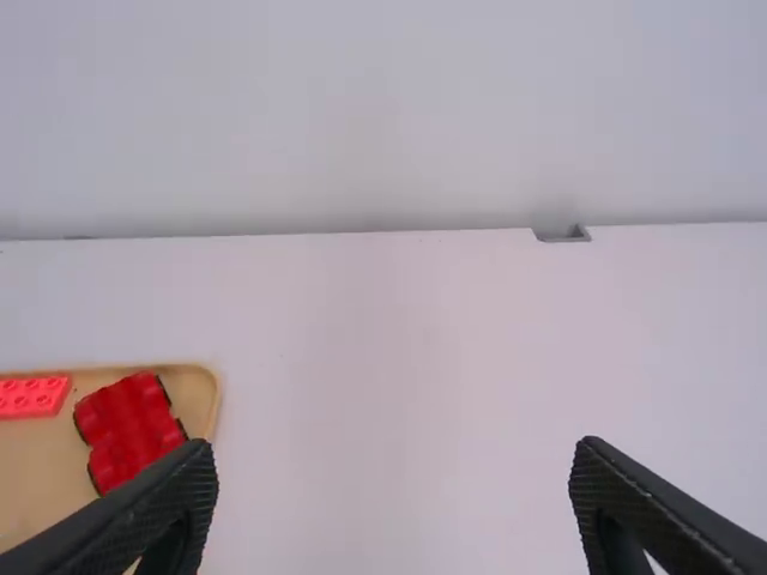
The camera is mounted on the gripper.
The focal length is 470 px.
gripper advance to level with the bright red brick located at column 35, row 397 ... 0.22 m
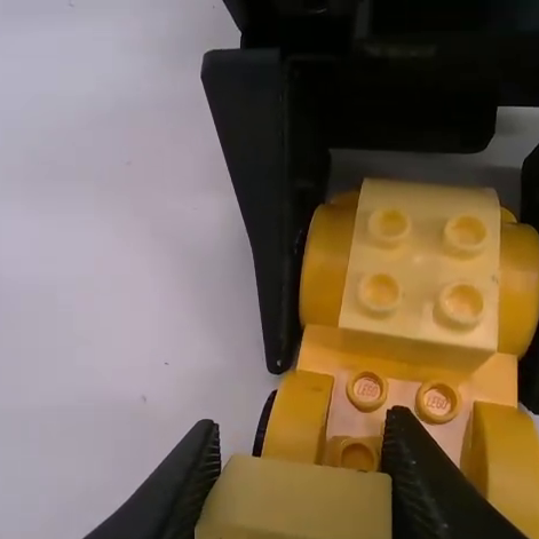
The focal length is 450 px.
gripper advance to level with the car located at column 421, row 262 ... 0.02 m
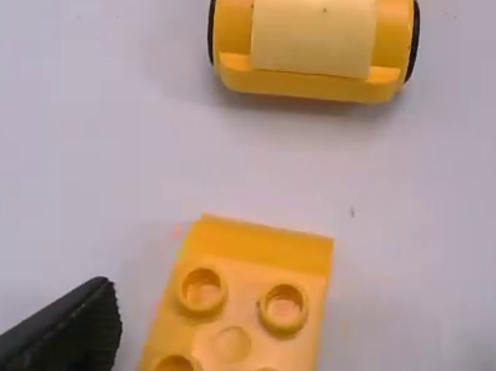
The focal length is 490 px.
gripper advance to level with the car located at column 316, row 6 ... 0.06 m
